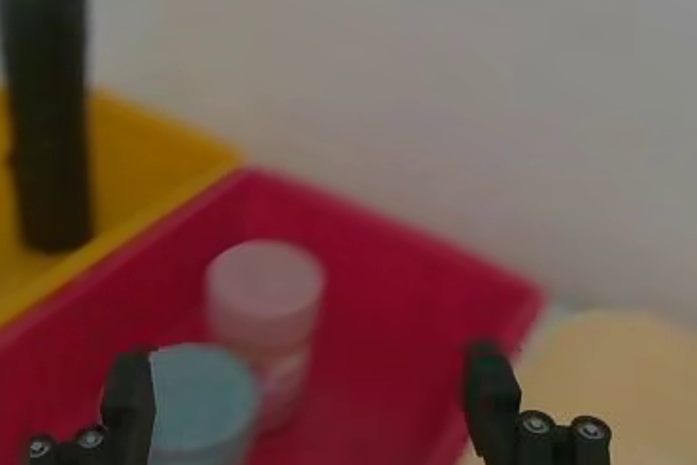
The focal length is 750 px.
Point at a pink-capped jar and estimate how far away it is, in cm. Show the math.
Position in the image: (265, 286)
Edges: (265, 241), (265, 428)
Span in pixels = 428 - 241 = 187 px
Physical span ≈ 8.8 cm
Distance from the camera = focal length · physical span / span in pixels = 750 · 8.8 / 187 = 35.3 cm
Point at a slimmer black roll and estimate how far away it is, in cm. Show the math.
Position in the image: (42, 2)
Edges: (8, 107), (85, 106)
Span in pixels = √((85 - 8)² + (107 - 106)²) = 77 px
Physical span ≈ 4.1 cm
Distance from the camera = focal length · physical span / span in pixels = 750 · 4.1 / 77 = 39.9 cm
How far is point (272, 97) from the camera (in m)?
0.538
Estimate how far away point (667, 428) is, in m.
0.352
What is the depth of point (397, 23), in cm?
46.2
